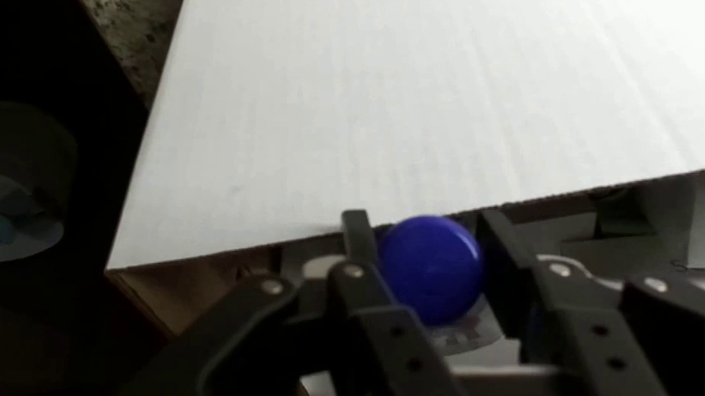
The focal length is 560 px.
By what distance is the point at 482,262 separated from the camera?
0.494 feet

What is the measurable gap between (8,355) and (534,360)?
5.743ft

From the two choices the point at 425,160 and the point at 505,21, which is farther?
the point at 505,21

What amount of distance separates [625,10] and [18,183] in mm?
1558

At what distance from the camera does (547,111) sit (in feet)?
0.610

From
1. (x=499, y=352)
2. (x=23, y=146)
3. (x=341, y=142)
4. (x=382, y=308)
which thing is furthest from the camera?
(x=23, y=146)

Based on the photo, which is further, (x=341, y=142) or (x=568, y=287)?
(x=341, y=142)

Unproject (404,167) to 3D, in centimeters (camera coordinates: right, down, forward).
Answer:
(1.7, -1.0, 18.4)

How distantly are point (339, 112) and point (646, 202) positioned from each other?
21.5cm

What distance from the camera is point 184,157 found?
0.696 feet

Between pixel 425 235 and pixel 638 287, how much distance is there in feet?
0.167

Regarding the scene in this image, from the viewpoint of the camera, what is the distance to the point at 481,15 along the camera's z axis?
228 millimetres

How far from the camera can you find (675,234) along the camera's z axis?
0.968 feet

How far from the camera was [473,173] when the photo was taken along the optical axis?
0.577 feet

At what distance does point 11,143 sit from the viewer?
4.857 ft

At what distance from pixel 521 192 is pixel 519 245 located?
0.083 feet

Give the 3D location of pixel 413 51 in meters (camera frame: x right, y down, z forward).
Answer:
(0.024, -0.058, 0.223)

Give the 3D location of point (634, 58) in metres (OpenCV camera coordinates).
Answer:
(0.095, -0.047, 0.193)

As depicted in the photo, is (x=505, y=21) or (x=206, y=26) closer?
(x=505, y=21)

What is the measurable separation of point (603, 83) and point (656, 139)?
0.029m

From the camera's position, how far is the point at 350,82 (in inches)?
8.64

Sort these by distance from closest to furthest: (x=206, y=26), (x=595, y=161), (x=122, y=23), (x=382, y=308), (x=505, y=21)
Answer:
(x=382, y=308), (x=595, y=161), (x=505, y=21), (x=206, y=26), (x=122, y=23)

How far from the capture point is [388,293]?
12.1cm
